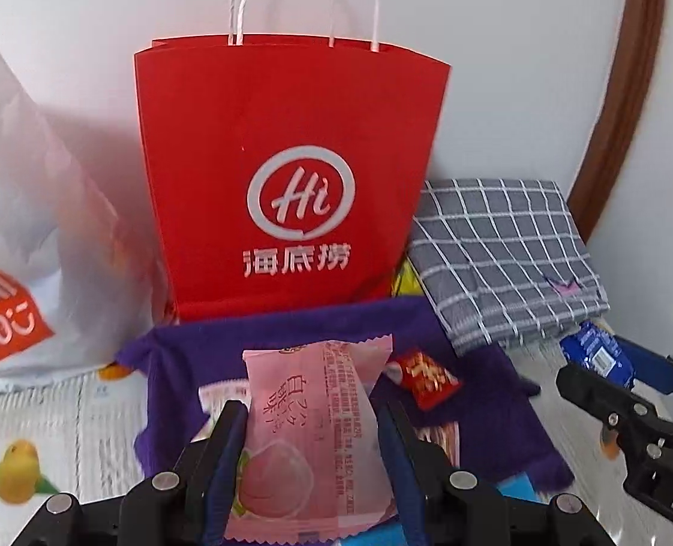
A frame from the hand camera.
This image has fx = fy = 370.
Prompt: Of point (460, 457) and point (550, 203), which is a longer way from the camera?
Response: point (550, 203)

Prompt: depth from camera for point (254, 424)
Response: approx. 104 mm

Prompt: Now find how far point (162, 69) is from point (254, 424).
Response: approx. 204 mm

Prompt: What's the depth to point (56, 362)?
Response: approx. 248 mm

Prompt: Let me know the depth of point (3, 345).
Response: approx. 208 mm

Prompt: distance from camera to point (273, 175)?
Response: approx. 259 mm

Prompt: What's the depth of point (162, 69) in this frame?
Response: approx. 181 mm

